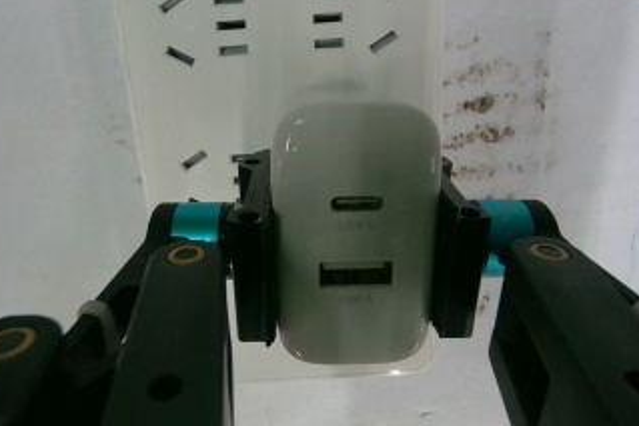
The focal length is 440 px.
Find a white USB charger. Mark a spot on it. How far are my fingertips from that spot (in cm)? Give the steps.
Where the fingertips would meet: pixel (331, 219), depth: about 11.2 cm
White USB charger: pixel (355, 237), depth: about 8.9 cm
Forward = object depth - fingertip depth = 8.9 - 11.2 = -2.3 cm
Right of the fingertips: about 0.3 cm
Down from the fingertips: about 0.2 cm
Total distance = sqrt(forward^2 + right^2 + down^2) = sqrt((-2.3)^2 + 0.3^2 + 0.2^2) = 2.3 cm
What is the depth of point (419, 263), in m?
0.091
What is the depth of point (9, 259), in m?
0.163
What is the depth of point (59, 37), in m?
0.141
